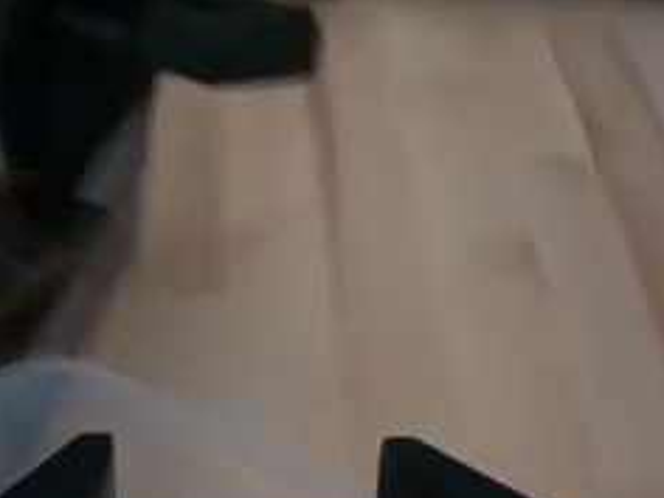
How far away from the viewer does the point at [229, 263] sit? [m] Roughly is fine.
0.39 meters
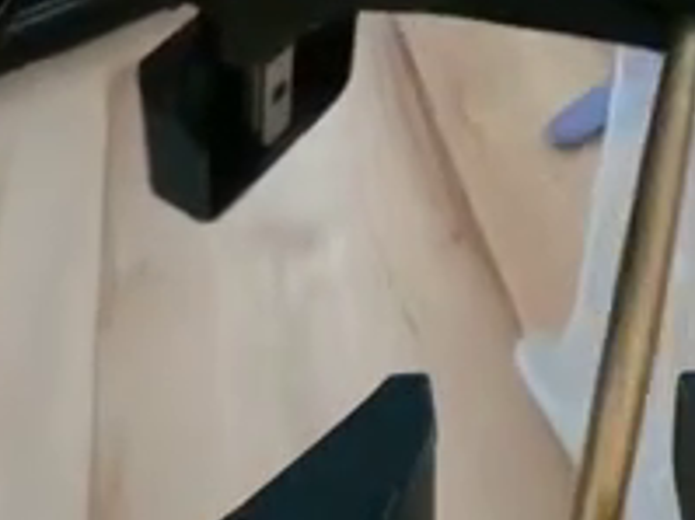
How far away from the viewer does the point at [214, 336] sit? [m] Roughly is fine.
0.38 meters
